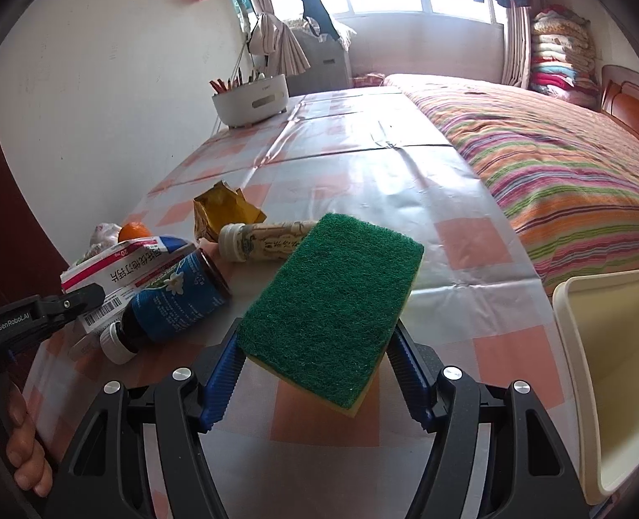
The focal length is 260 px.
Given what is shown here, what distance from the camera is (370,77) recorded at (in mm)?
1792

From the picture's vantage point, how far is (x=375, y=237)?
0.125 metres

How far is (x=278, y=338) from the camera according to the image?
0.096 meters

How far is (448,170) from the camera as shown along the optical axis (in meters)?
0.264

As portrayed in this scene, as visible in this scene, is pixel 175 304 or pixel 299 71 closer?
pixel 175 304

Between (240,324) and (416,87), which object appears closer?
(240,324)

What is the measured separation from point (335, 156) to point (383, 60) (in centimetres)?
243.6

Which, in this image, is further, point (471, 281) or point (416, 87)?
point (416, 87)

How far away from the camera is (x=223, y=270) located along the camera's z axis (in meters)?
0.210

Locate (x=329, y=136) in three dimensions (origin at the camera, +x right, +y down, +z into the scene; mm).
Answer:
(18, -214, 409)

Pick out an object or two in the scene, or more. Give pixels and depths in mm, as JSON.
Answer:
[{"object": "brown bottle", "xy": [168, 304], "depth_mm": 142}, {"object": "green-and-yellow sponge", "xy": [331, 304], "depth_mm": 103}, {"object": "tabletop", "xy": [356, 171], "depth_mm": 294}]

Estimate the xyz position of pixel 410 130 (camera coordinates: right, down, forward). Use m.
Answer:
(0.156, -0.219, 0.378)

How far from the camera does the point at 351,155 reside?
1.090 ft

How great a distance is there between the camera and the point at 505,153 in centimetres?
28.5

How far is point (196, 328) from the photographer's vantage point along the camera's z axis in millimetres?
170

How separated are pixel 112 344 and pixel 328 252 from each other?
167mm

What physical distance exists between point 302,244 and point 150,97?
2.806ft

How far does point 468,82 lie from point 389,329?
1307mm
